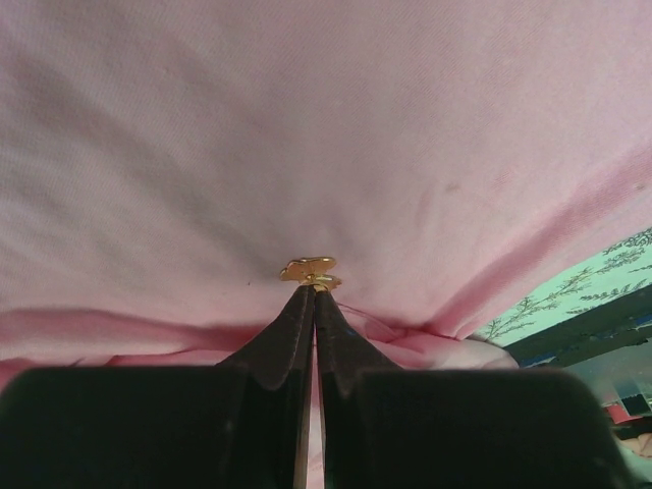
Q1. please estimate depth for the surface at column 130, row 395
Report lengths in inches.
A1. 1.3in.

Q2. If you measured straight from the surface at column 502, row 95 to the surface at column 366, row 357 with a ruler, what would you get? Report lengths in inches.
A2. 2.8in or so.

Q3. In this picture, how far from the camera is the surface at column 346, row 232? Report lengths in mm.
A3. 137mm, roughly.

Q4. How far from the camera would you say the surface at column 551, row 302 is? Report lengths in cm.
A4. Its depth is about 22.4cm.

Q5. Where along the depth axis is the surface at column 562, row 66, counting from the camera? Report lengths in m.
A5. Somewhere near 0.094m.

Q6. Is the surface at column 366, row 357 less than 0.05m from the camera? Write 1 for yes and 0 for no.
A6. 0

